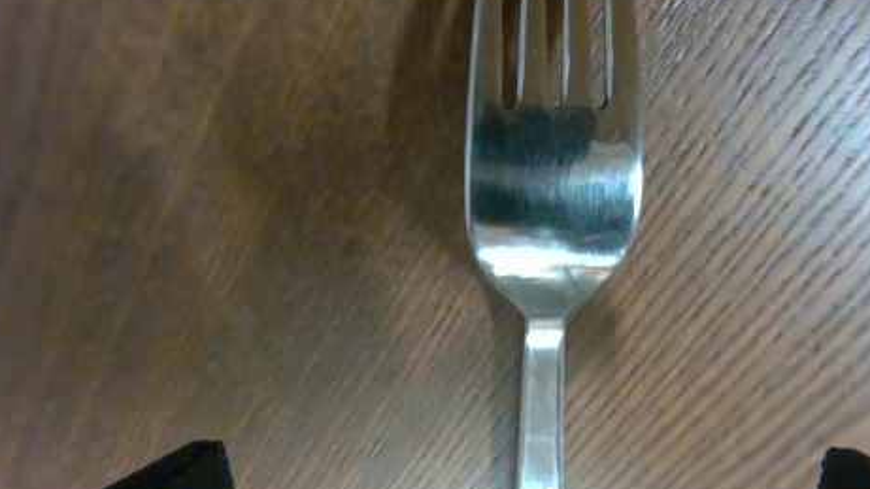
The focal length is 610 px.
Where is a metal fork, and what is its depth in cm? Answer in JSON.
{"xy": [552, 155], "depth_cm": 9.1}
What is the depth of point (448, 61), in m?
0.099
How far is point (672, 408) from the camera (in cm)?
13.1
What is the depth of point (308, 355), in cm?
12.1
